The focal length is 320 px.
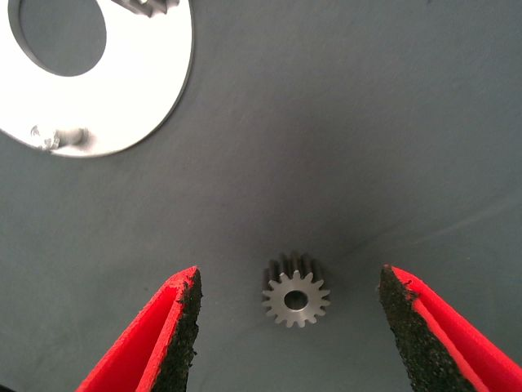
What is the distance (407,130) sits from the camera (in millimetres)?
182

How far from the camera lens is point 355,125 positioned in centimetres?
18.2

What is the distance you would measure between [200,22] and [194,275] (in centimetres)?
14.0

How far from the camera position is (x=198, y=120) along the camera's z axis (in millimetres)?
182

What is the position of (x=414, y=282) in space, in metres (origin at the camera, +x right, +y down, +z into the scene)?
(0.039, 0.021, 0.080)

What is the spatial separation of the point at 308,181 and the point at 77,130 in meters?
0.138

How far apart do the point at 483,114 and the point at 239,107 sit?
14.0 centimetres

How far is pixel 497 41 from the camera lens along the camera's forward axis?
0.166 m

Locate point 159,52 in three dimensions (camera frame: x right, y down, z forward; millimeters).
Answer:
(-55, -79, 166)

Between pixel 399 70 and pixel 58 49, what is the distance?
0.614 feet

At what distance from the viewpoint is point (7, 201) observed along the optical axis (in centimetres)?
20.0

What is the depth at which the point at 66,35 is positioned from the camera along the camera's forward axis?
16.7 centimetres

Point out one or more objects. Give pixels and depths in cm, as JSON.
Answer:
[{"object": "disc", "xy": [155, 98], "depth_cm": 17.4}, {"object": "loose gear", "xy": [295, 299], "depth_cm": 19.9}]

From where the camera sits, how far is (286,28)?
166 millimetres

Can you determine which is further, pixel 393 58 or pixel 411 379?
pixel 393 58

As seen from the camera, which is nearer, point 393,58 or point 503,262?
point 393,58

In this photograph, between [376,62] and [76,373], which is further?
[76,373]

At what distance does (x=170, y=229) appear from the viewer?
205 mm
